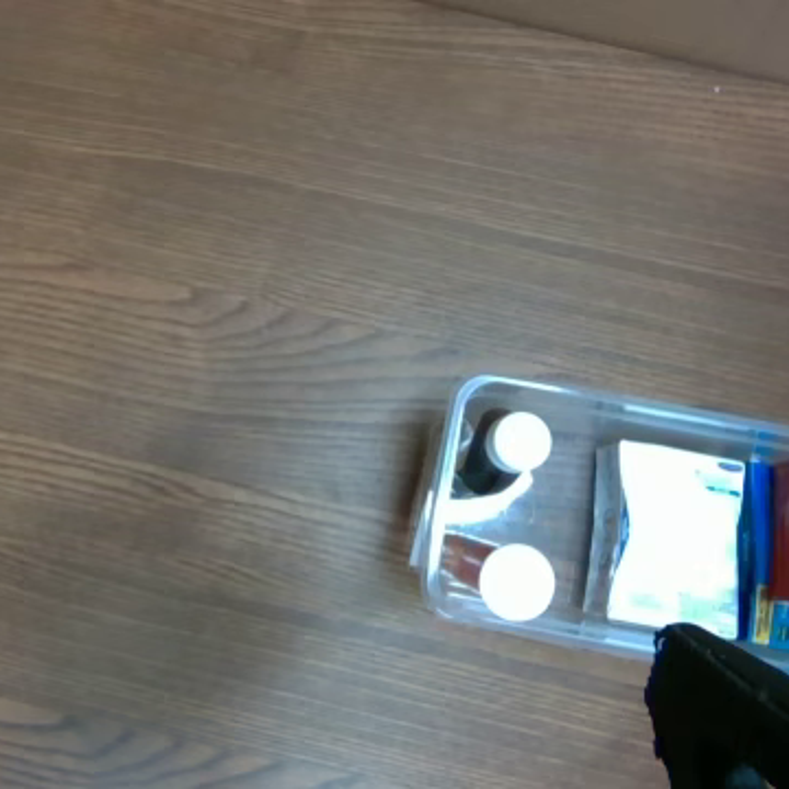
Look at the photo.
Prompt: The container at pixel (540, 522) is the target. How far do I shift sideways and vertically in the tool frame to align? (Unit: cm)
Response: Shift 15.3 cm right and 21.1 cm down.

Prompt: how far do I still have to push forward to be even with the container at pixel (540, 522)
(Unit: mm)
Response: 317 mm more.

